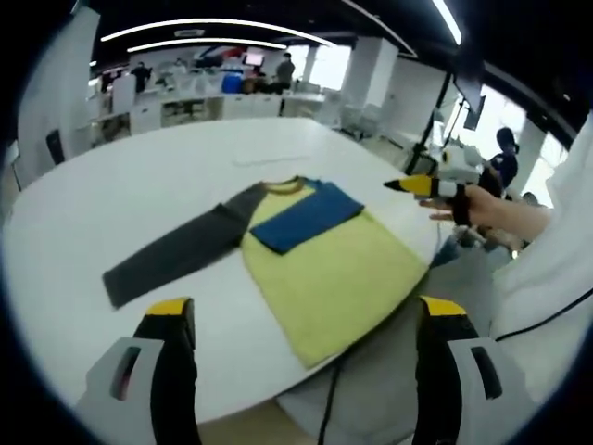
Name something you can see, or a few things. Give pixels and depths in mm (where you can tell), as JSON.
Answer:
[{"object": "shirt", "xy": [320, 264], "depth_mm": 368}, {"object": "white worktop", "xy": [139, 175], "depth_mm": 455}, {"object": "garment", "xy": [306, 250], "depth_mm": 387}, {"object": "white table", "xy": [111, 185]}]

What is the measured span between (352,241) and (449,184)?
0.826ft

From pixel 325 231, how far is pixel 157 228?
1.246 feet

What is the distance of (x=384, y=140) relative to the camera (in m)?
4.815

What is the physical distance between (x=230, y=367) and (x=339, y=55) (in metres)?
7.497

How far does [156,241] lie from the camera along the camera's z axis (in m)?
0.312

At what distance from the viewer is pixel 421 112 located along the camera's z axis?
372.0cm

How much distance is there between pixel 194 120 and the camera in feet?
10.600

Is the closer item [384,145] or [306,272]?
[306,272]

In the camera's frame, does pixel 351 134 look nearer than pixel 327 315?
No

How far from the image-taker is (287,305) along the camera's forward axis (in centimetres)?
29.0

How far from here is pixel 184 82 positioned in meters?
1.522

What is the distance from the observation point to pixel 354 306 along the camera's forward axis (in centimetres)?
31.0

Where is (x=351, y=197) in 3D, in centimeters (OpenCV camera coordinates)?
(14.3, -6.1, 58.6)

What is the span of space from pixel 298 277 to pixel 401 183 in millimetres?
228

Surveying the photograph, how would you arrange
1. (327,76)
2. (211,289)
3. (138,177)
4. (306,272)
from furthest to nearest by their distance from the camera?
(327,76) → (138,177) → (306,272) → (211,289)

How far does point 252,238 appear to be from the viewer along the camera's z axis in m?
0.376

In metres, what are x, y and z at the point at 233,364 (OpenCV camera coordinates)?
(-0.096, 0.201, 0.199)
